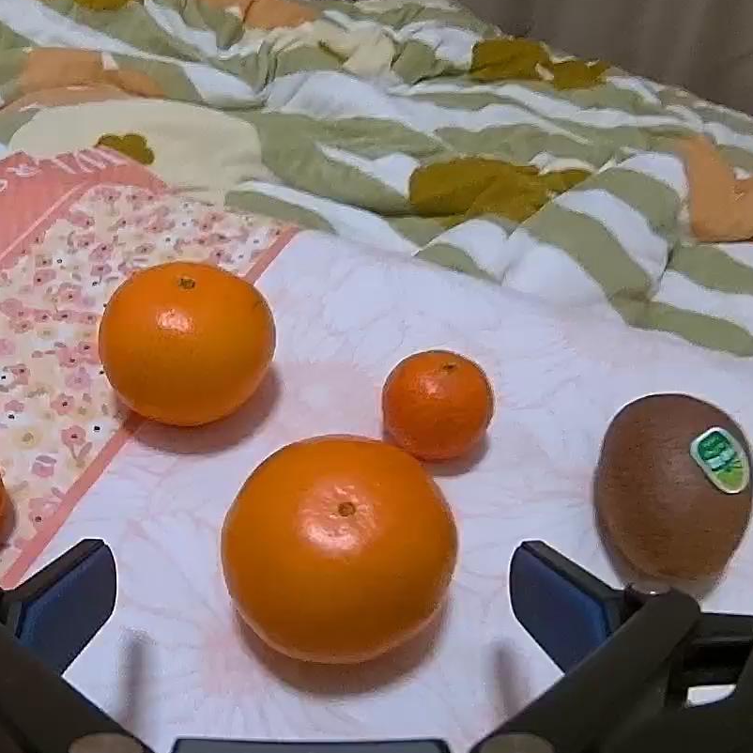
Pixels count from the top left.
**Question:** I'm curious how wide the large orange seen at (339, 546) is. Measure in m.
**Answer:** About 0.057 metres, judging by the image.

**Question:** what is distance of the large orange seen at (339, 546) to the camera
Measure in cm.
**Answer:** The large orange seen at (339, 546) sits about 15.4 centimetres away.

